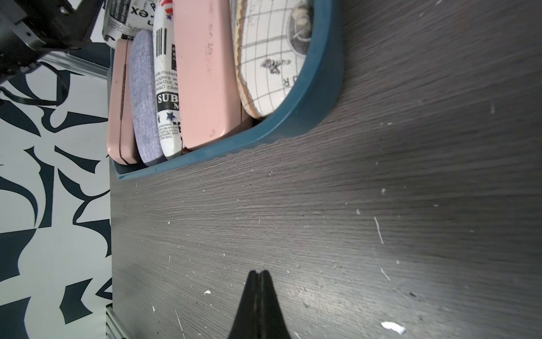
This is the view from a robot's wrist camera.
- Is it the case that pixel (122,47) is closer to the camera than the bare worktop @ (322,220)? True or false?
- false
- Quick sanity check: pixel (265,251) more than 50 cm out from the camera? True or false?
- false
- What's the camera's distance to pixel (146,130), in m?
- It's roughly 0.234 m from the lens.
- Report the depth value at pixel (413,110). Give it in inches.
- 4.6 in from the camera.
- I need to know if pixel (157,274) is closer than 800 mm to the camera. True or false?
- true
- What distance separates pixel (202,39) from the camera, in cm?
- Around 14.1 cm.
